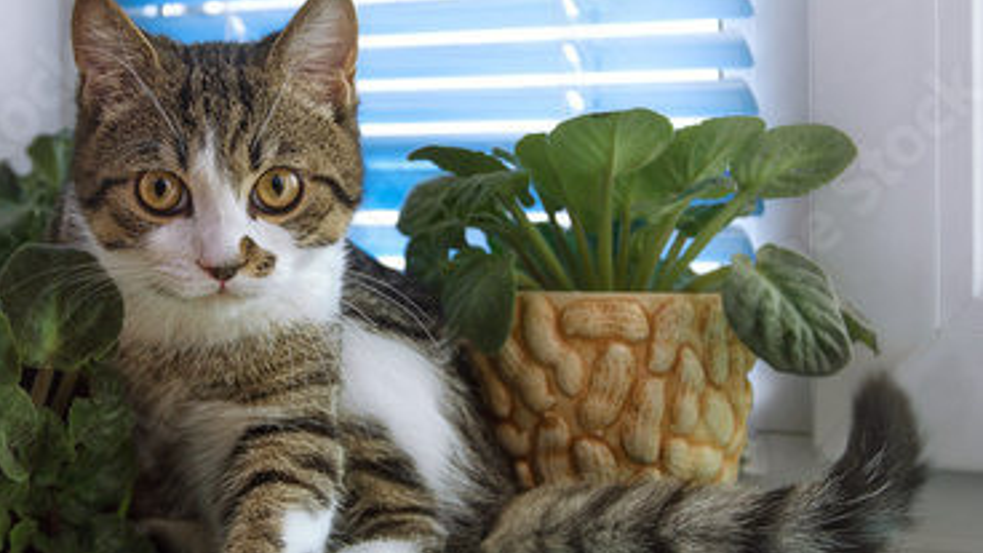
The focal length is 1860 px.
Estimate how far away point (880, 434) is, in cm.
89.8
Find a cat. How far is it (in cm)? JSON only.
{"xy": [364, 378], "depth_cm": 96.3}
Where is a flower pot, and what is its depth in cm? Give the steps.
Location: (618, 388)
Endpoints: (482, 386), (749, 391)
Size in pixels = √((749 - 482)² + (391 - 386)²) = 267 px
True size ≈ 13.9 cm
Distance = focal length × true size / size in pixels = 1860 × 13.9 / 267 = 96.8 cm
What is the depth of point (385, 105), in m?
1.201
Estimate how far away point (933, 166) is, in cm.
103.3
